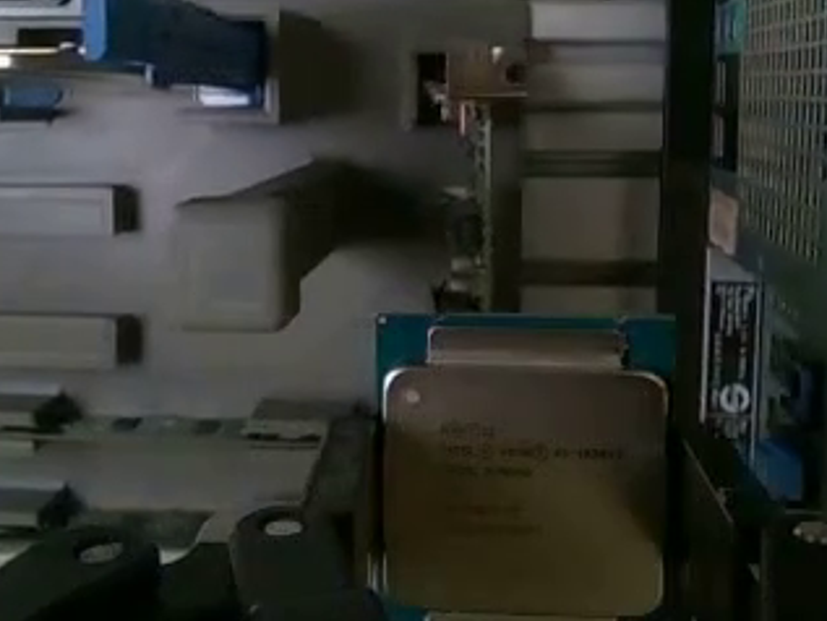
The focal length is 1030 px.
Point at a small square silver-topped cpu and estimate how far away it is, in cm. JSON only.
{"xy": [525, 473], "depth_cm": 13.7}
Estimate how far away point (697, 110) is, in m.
0.34
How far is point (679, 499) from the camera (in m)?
0.14
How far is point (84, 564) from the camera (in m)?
0.10
